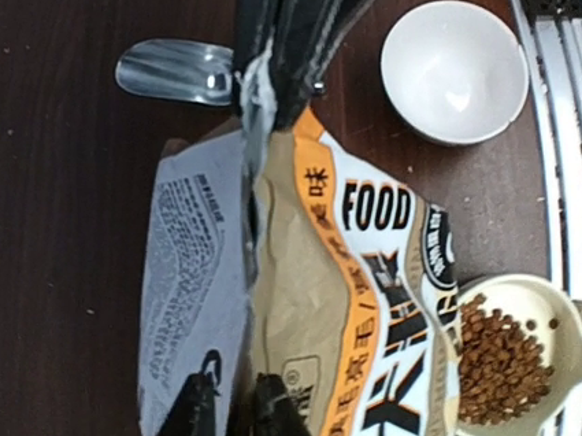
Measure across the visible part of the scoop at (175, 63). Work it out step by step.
Real size ≈ 5.5 cm
Endpoints: (171, 101), (179, 39)
Apparent size = √((179 − 171)² + (101 − 39)²) = 63 px
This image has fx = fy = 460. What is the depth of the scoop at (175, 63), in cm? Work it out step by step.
Distance = focal length × real size / apparent size = 460 × 5.5 / 63 = 40.2 cm
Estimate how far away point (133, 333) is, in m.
0.396
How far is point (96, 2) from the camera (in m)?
0.500
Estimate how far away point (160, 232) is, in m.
0.192
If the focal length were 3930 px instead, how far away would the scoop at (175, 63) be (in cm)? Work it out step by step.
Distance = focal length × real size / apparent size = 3930 × 5.5 / 63 = 343.1 cm
